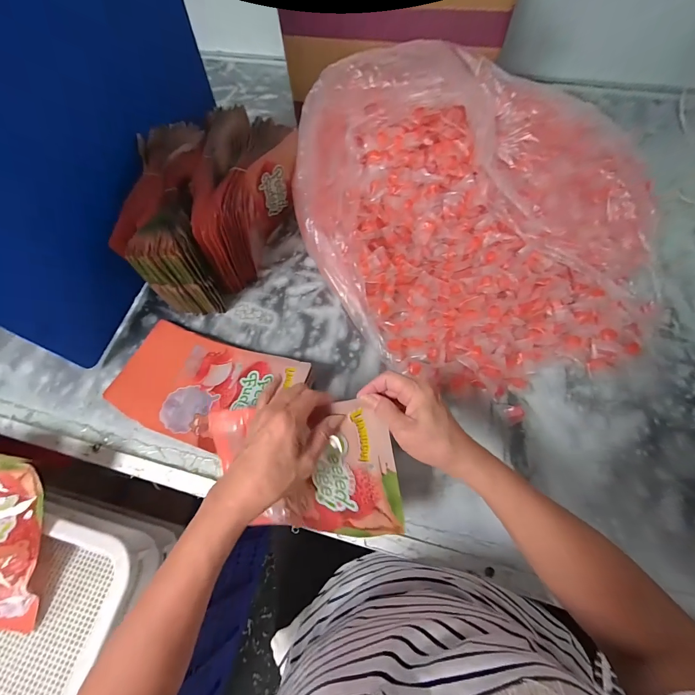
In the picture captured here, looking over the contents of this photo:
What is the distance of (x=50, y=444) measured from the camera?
1.637ft

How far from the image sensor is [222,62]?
0.981 meters

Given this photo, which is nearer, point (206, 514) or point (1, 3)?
point (206, 514)

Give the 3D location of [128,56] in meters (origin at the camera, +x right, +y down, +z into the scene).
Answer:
(-0.418, -0.554, 0.615)

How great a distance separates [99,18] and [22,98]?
0.209 metres

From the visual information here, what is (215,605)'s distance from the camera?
73.5 cm

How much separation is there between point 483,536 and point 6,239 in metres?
0.824

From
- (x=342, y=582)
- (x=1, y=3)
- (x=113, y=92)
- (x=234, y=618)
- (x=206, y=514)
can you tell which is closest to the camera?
(x=206, y=514)

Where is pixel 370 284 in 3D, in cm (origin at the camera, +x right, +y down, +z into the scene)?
(4.0, -10.8, 55.1)

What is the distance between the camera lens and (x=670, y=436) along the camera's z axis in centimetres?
45.8

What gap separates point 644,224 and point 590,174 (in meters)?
0.114

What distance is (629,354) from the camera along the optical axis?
48.9 cm

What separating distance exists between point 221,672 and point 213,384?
2.715ft

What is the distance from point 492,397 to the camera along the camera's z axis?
1.591ft

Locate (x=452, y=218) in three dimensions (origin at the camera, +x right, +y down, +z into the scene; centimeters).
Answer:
(19.0, -23.4, 58.7)

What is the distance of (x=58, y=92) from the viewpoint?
546mm

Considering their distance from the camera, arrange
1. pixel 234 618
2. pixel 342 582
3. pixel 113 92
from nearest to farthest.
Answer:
pixel 342 582, pixel 113 92, pixel 234 618

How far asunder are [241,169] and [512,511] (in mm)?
575

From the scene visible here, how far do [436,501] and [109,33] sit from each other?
963 mm

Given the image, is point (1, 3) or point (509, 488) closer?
point (509, 488)

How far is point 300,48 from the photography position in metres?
0.681

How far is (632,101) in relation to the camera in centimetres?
76.9

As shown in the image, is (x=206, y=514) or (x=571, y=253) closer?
(x=206, y=514)
